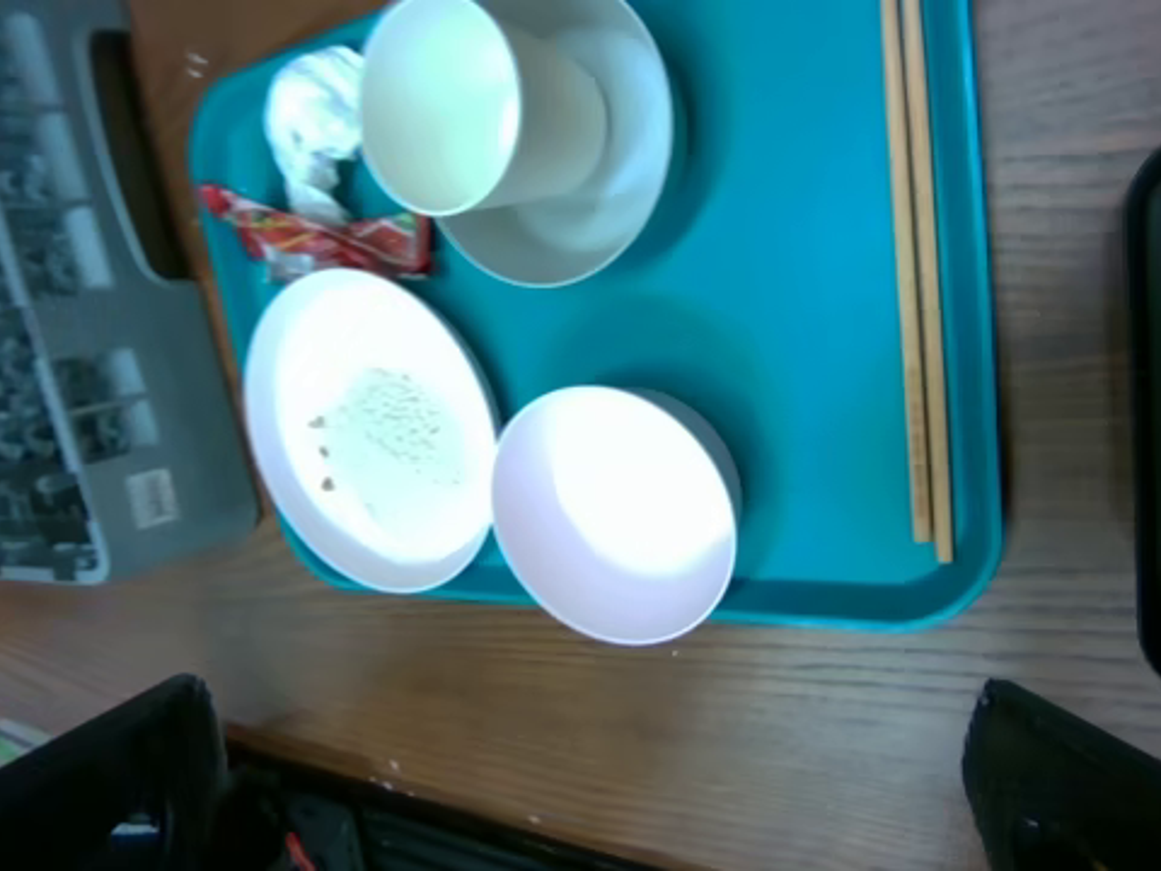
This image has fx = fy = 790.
> Can you see whether the chopstick at 920,226 or the bowl at 613,470 is farther from the camera?
I'd go with the bowl.
> What's the z-distance of the small white cup at 480,107 from the camera?
Depth: 27.4cm.
> What's the distance to the grey dish rack from the camera position?
Close to 62.7cm.
> To grasp the bowl at 613,470, what opening width is needed?
Something like 11.3cm.
